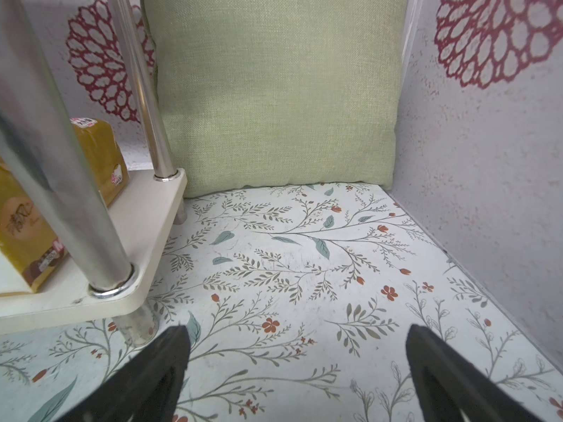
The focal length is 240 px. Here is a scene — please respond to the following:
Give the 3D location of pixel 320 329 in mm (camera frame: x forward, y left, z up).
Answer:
(218, -37, -102)

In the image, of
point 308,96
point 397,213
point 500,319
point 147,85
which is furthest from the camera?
point 397,213

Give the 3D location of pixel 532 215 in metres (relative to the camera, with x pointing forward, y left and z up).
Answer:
(0.245, -0.282, -0.005)

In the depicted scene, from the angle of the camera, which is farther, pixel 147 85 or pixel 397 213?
pixel 397 213

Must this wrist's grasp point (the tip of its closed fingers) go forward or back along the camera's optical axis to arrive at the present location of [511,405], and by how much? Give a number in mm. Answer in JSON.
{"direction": "back", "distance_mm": 40}

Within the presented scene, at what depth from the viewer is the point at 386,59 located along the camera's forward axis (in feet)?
1.125

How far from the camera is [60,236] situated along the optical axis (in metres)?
0.145

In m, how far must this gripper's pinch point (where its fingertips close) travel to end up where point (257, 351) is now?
0.128

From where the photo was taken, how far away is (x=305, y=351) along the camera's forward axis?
7.99 inches

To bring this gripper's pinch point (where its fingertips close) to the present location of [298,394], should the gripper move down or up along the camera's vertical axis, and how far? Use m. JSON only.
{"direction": "down", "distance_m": 0.079}

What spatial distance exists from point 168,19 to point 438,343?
0.385 m

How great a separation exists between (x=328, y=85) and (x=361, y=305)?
27.2cm

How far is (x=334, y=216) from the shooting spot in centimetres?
35.5

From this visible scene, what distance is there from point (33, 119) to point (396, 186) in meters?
0.501

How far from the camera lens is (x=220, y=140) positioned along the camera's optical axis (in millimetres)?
348

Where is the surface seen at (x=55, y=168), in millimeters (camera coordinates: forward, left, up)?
(129, 116, 21)

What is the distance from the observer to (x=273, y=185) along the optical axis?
1.351 ft

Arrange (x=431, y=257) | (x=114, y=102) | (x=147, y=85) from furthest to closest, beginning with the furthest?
(x=114, y=102) → (x=431, y=257) → (x=147, y=85)

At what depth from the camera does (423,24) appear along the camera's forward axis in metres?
0.365

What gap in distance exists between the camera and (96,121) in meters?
0.248

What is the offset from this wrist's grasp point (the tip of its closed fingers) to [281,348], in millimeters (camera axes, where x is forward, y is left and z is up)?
(110, 6, -62)

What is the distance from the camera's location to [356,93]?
0.341m

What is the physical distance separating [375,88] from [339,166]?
12.3 centimetres

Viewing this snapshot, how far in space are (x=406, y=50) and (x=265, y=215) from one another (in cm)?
37.2

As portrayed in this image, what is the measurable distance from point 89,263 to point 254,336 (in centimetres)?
13.5

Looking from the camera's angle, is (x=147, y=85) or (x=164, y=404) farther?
(x=147, y=85)

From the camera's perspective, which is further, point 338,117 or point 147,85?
point 338,117
